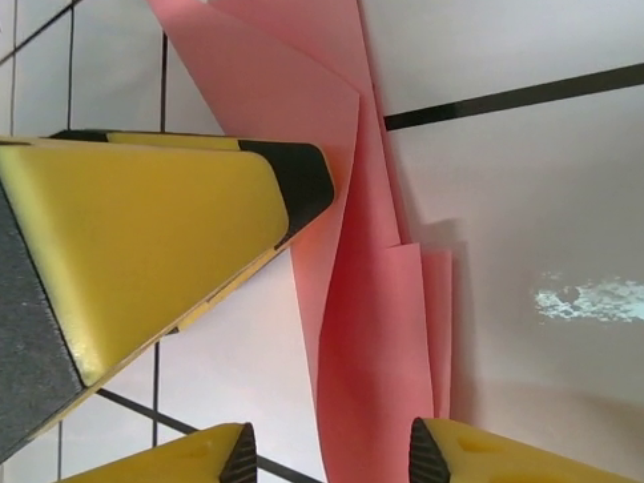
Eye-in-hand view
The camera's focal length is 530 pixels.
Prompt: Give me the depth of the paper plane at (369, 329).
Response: 137 mm

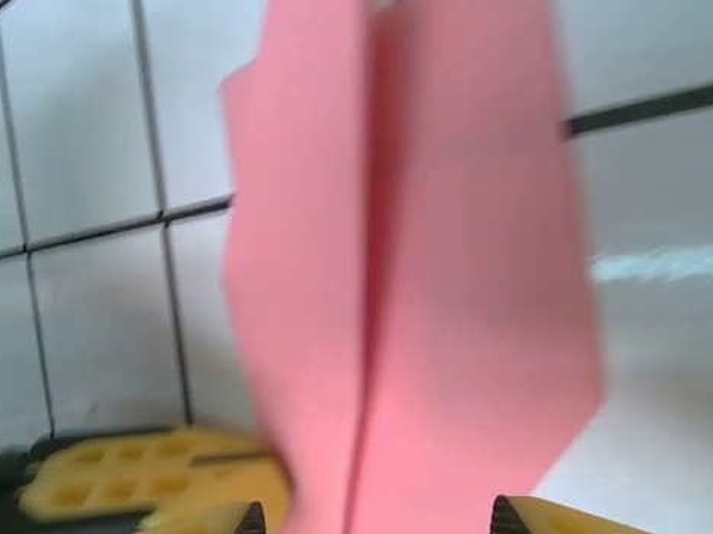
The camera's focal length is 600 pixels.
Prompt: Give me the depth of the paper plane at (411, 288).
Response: 140 mm

